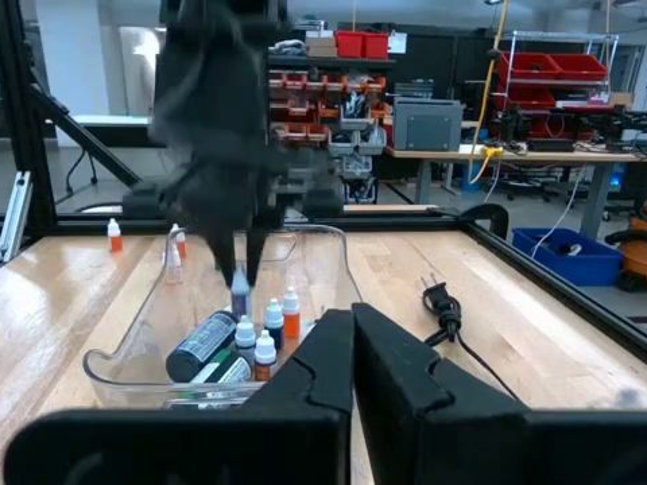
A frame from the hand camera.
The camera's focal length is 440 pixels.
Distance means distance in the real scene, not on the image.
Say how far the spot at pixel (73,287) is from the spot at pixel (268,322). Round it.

Estimated: 27 centimetres.

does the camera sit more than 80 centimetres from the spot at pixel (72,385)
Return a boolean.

false

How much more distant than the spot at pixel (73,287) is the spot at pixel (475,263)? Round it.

I'd say 13 centimetres.

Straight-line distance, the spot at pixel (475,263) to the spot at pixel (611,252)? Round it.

Approximately 247 centimetres.

